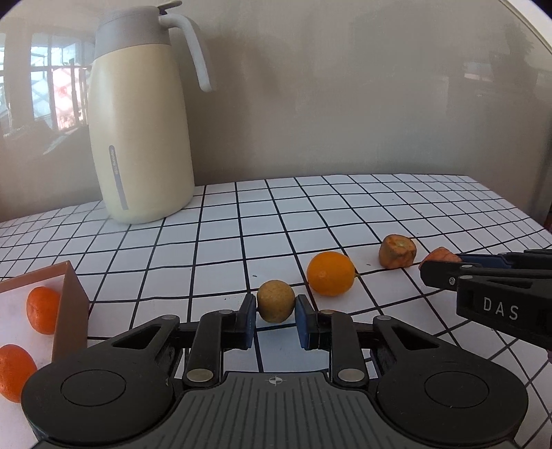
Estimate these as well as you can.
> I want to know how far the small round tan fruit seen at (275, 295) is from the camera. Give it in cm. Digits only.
14.3
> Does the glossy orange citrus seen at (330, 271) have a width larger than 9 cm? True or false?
False
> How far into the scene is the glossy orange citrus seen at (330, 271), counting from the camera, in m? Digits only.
0.182
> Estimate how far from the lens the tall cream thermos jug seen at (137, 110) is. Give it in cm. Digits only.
22.5
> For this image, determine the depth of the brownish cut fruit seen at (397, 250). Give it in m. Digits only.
0.207
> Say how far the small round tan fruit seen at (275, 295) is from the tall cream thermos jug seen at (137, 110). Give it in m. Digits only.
0.241
